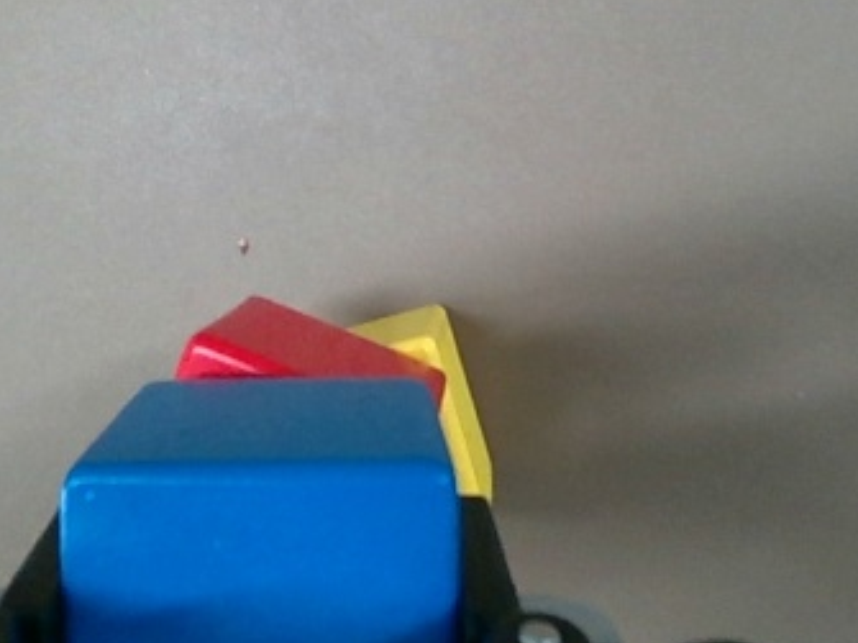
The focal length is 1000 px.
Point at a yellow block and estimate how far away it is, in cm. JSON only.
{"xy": [421, 331], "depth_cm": 25.6}
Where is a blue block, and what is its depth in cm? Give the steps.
Pixel: (259, 529)
Endpoints: (65, 589), (457, 589)
Span in the image = 457 − 65 = 392 px
Physical span ≈ 5.0 cm
Depth = focal length × physical span / span in the image = 1000 × 5.0 / 392 = 12.8 cm
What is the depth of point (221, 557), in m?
0.126
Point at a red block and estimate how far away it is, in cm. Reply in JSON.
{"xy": [259, 339], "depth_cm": 20.1}
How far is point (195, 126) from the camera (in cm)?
28.3
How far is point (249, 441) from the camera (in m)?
0.137
